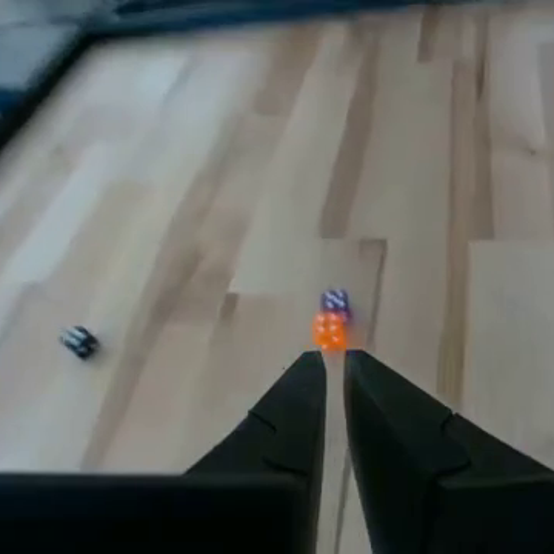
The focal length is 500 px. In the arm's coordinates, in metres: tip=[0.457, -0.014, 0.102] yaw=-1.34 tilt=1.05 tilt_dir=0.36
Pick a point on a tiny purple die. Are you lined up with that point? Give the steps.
Tiny purple die: at (334, 297)
Spot straight below the gripper: (380, 511)
Gap right in the image ≈ -0.012 m
Gap up in the image ≈ 0.106 m
Image right, in the arm's axes = (cos(yaw), sin(yaw)) = (cos(-1.34), sin(-1.34)) = (0.229, -0.973)
Image up, in the arm's axes = (-sin(yaw), cos(yaw)) = (0.973, 0.229)
Move = gap right × image right + gap up × image up = -0.012 × (0.229, -0.973) + 0.106 × (0.973, 0.229) = (0.100, 0.036) m
Target = tip + move = (0.457, -0.014) + (0.100, 0.036) = (0.557, 0.022) m
Distance to move = √(0.100² + 0.036²) = 0.106 m
Lined up (within 0.02 m)? 0.106 ≥ 0.02, so no
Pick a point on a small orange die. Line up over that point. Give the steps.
Small orange die: at (327, 328)
Spot straight below the gripper: (380, 511)
Gap right in the image ≈ -0.017 m
Gap up in the image ≈ 0.086 m
Image right, in the arm's axes = (cos(yaw), sin(yaw)) = (cos(-1.34), sin(-1.34)) = (0.229, -0.973)
Image up, in the arm's axes = (-sin(yaw), cos(yaw)) = (0.973, 0.229)
Move = gap right × image right + gap up × image up = -0.017 × (0.229, -0.973) + 0.086 × (0.973, 0.229) = (0.080, 0.036) m
Target = tip + move = (0.457, -0.014) + (0.080, 0.036) = (0.537, 0.022) m
Distance to move = √(0.080² + 0.036²) = 0.088 m
Lined up to begin with (within 0.02 m)? 0.088 ≥ 0.02, so no
